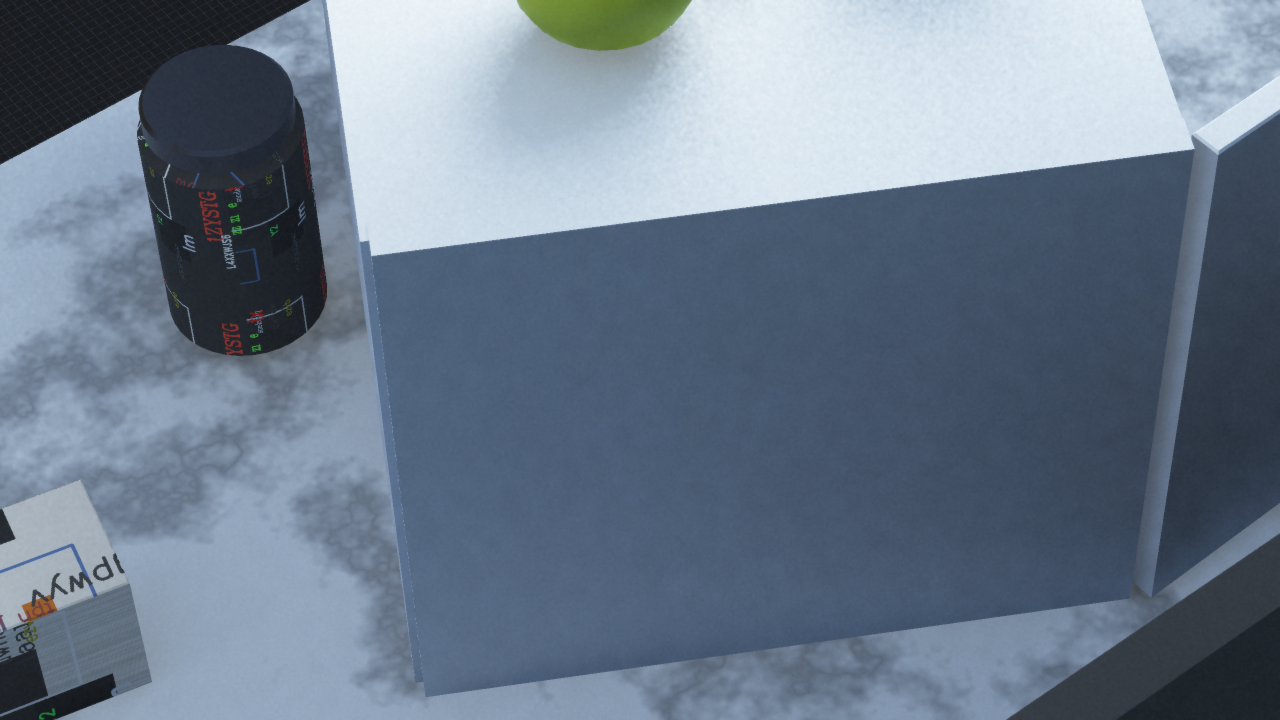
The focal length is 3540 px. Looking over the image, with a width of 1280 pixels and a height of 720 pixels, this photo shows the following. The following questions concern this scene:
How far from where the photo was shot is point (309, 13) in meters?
1.808

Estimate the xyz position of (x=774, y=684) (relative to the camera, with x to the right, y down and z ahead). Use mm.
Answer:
(58, 141, 1538)

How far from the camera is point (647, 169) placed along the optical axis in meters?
1.340

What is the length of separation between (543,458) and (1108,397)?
0.233 m

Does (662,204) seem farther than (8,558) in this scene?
No

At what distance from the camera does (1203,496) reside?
5.017 feet

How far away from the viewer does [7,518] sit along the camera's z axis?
4.959 ft

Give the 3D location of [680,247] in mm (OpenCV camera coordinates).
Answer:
(15, -42, 1338)

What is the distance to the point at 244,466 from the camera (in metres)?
1.622

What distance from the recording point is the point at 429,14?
1.396 metres

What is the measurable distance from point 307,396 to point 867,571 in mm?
293

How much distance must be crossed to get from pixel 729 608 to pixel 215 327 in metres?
0.291

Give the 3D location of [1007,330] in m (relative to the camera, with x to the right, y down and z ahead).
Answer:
(0.146, -0.012, 1.406)

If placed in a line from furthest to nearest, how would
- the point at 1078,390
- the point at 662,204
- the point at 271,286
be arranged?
the point at 271,286, the point at 1078,390, the point at 662,204

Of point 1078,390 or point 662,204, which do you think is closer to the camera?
point 662,204

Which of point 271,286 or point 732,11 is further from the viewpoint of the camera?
point 271,286

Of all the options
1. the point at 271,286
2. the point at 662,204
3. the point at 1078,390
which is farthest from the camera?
the point at 271,286

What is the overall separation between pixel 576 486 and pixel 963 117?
22.5cm

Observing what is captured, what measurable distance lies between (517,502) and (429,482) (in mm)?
40

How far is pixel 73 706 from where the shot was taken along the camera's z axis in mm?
1533

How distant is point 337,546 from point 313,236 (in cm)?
14.8

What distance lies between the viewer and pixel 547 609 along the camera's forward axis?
1.502m

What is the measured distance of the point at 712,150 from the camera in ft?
4.414
